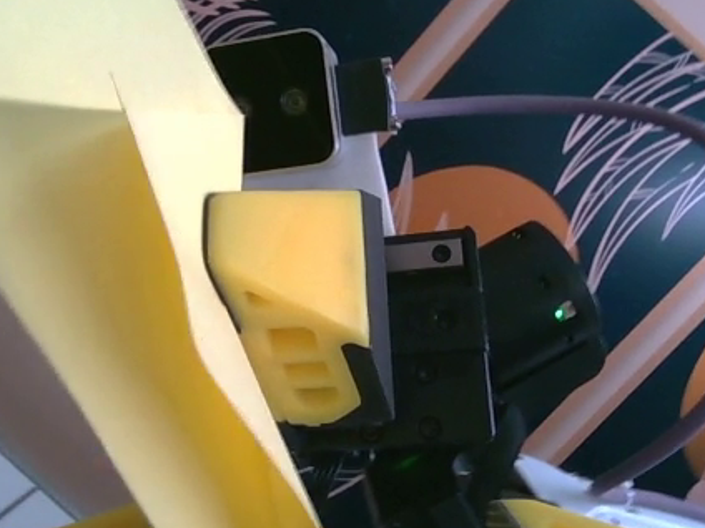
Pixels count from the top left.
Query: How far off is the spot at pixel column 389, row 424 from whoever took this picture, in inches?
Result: 7.1 in
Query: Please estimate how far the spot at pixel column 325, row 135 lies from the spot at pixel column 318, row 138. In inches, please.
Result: 0.1 in
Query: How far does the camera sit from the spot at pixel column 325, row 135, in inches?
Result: 8.3 in
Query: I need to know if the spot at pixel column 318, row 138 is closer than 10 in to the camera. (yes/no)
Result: yes
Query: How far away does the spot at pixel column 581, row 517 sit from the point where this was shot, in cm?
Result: 8.2 cm
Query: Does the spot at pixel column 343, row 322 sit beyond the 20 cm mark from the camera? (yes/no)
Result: no
